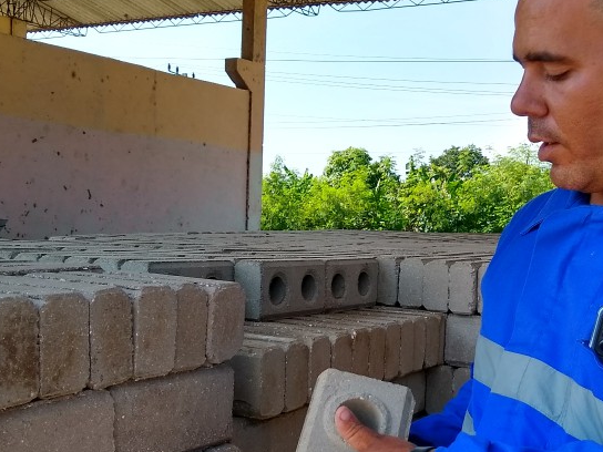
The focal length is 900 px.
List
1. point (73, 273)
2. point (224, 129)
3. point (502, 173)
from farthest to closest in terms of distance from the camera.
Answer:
point (502, 173) > point (224, 129) > point (73, 273)

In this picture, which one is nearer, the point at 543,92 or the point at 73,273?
the point at 543,92

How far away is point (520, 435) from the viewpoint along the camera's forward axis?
5.36 ft

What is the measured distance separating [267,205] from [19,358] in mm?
20752

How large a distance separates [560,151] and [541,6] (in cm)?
26

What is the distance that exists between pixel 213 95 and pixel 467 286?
10.9 meters

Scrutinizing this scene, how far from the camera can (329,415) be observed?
1810 mm

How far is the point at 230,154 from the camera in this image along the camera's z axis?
15.3 meters

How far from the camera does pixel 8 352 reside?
7.04ft

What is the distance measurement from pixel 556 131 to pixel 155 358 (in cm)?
138

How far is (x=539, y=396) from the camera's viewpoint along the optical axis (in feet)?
5.33

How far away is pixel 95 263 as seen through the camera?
4.01 meters

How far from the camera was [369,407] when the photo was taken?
1.84m

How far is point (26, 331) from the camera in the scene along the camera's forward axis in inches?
86.1

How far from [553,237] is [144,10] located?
1792cm

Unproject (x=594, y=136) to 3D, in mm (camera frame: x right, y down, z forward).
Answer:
(528, -162, 1596)

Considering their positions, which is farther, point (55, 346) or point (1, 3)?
point (1, 3)

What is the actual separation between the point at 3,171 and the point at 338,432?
10565mm

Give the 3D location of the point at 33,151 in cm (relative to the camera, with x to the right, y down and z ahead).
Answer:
(-337, -94, 1196)

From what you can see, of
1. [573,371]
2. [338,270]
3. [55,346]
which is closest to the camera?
[573,371]

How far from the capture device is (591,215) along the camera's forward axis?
168 centimetres

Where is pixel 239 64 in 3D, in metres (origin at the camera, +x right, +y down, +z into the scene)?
(-1.00, -2.66, 15.30)

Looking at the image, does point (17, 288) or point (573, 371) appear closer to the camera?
point (573, 371)
